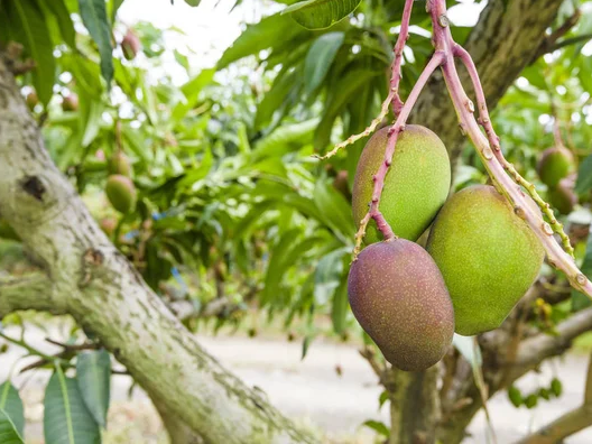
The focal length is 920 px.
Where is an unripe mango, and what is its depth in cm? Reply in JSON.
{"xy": [483, 257], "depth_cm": 63.2}
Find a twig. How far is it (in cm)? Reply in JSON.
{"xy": [389, 159], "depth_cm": 60.1}
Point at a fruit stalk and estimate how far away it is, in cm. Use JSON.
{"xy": [498, 149], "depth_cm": 56.5}
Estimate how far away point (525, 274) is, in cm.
64.1
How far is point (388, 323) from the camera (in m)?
0.606
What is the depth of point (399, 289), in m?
0.603
